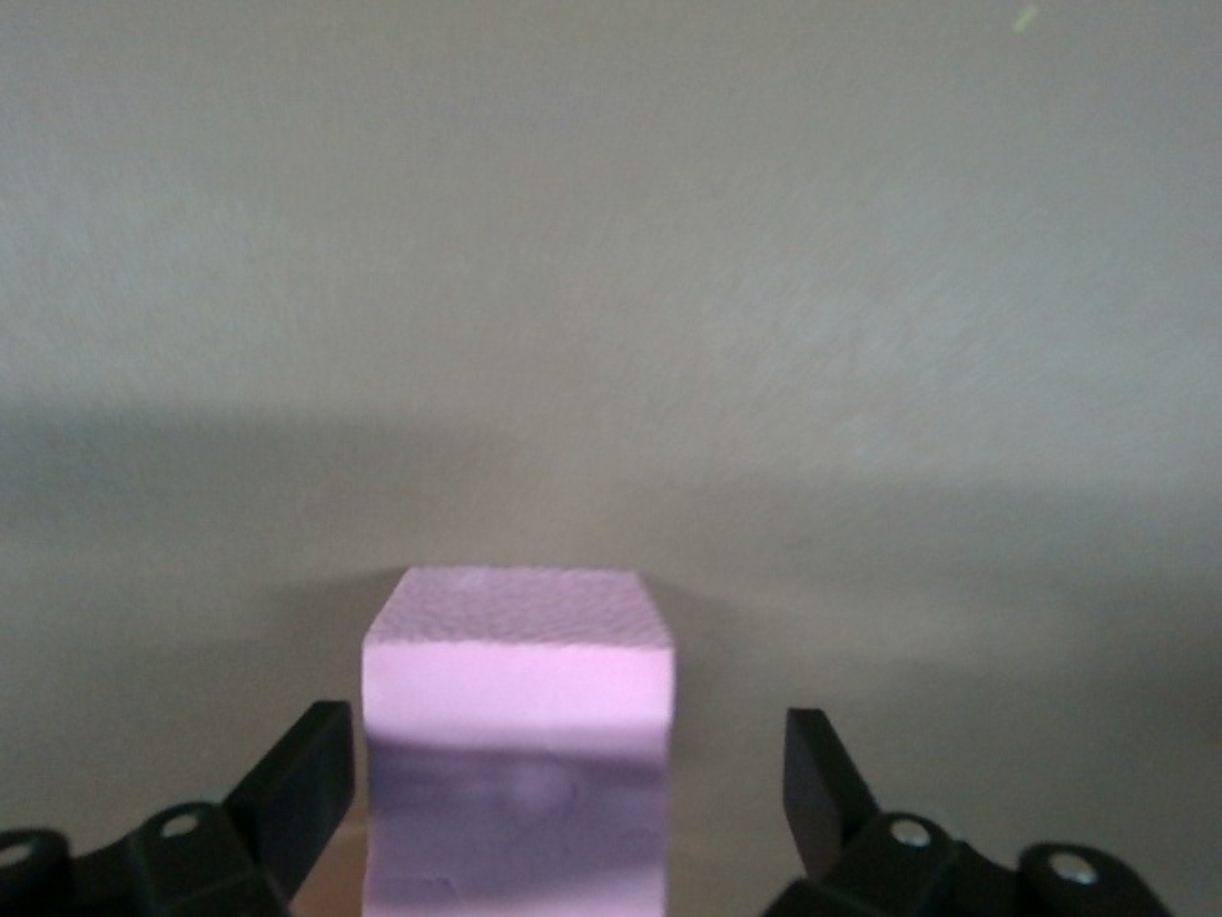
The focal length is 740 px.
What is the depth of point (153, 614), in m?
0.186
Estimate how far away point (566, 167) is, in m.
0.186
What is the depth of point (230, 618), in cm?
18.8
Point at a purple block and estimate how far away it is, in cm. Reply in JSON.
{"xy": [520, 682], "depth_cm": 13.3}
